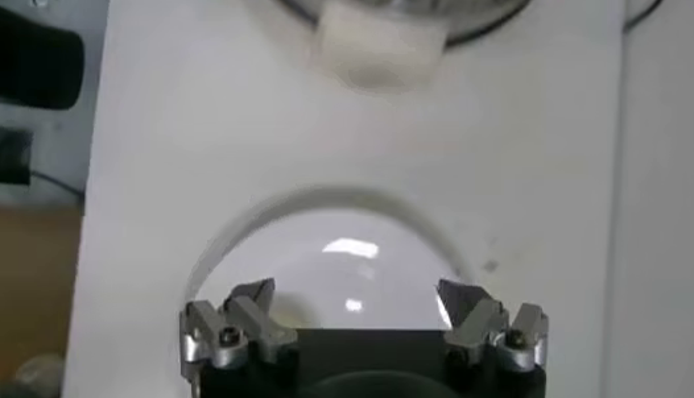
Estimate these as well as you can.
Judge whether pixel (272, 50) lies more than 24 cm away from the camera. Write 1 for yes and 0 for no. 1
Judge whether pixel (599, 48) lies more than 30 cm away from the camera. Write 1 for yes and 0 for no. 1
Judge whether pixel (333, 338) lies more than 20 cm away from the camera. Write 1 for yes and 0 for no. 0
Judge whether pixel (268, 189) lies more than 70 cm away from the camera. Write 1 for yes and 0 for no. 0
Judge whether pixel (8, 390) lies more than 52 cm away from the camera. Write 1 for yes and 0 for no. 1
